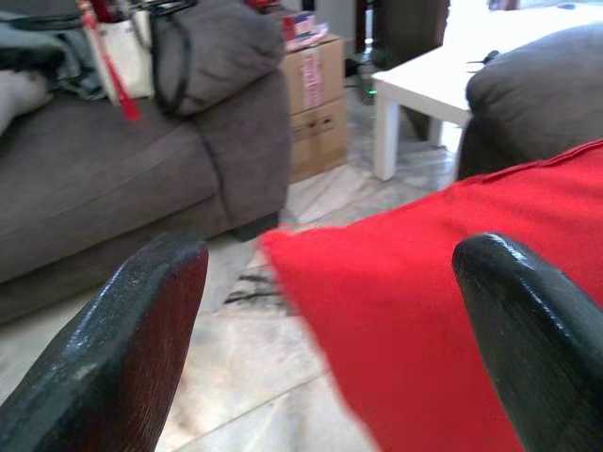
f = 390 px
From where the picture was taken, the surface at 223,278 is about 99 centimeters away.
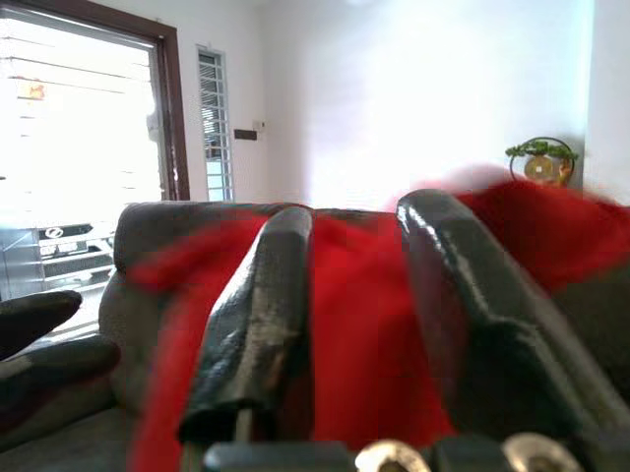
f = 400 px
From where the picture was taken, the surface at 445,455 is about 6 centimeters away.
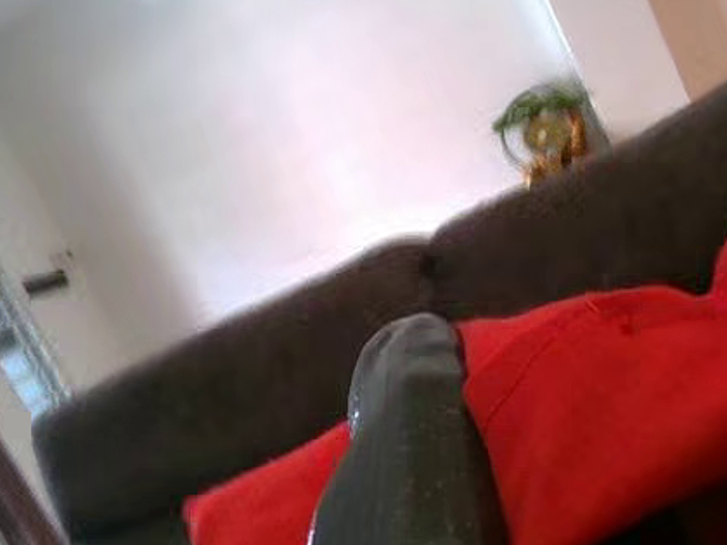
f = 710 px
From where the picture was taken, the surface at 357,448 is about 6 centimeters away.
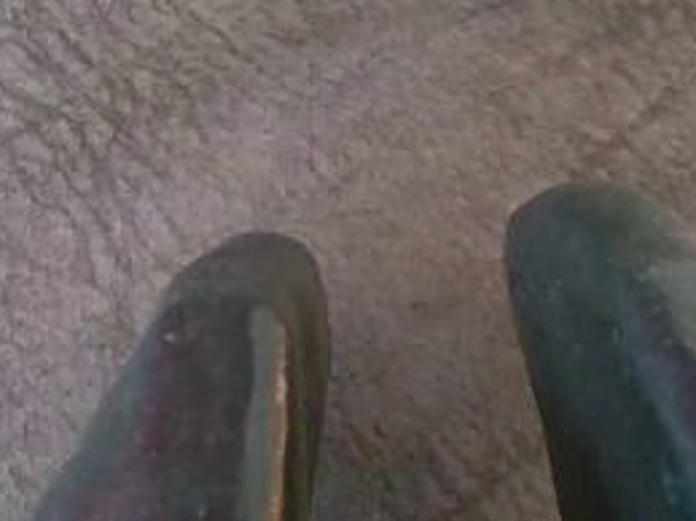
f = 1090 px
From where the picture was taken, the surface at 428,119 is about 13 centimeters away.
